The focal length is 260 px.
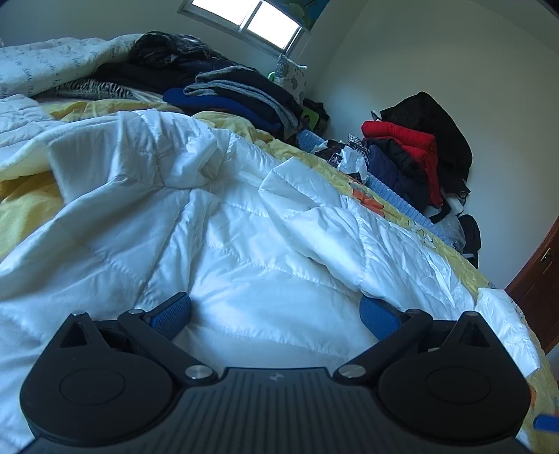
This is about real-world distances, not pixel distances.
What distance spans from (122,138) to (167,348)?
121 millimetres

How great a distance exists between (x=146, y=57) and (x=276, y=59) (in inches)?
69.04

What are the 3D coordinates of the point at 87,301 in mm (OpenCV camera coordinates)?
(-86, 32, 94)

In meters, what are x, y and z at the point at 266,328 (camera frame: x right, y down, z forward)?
(-0.005, 0.050, 0.132)

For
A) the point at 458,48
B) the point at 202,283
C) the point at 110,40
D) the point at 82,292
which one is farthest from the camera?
the point at 458,48

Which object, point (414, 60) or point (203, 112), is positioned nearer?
point (203, 112)

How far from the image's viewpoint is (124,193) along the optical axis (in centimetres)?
12.9

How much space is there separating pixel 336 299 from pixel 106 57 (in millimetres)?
722

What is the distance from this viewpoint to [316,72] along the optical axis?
227.0cm

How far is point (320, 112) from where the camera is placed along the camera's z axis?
227.0 cm

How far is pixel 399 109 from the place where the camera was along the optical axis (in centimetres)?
149.1

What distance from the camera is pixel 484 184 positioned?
59.79 inches

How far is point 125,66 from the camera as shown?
0.494 meters

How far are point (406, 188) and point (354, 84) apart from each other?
143.5cm

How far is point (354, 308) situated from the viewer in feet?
0.569

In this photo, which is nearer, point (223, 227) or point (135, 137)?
point (135, 137)

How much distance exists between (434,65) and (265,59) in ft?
4.891

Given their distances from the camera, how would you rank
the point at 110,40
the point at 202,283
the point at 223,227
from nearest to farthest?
the point at 202,283 → the point at 223,227 → the point at 110,40

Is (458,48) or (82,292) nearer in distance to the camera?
(82,292)

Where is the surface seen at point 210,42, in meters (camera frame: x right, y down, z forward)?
(-0.466, -1.377, 1.478)

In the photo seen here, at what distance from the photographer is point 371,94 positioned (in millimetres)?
2058

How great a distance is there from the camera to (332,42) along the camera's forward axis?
2081 millimetres

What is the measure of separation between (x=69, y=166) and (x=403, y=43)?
107.79 inches
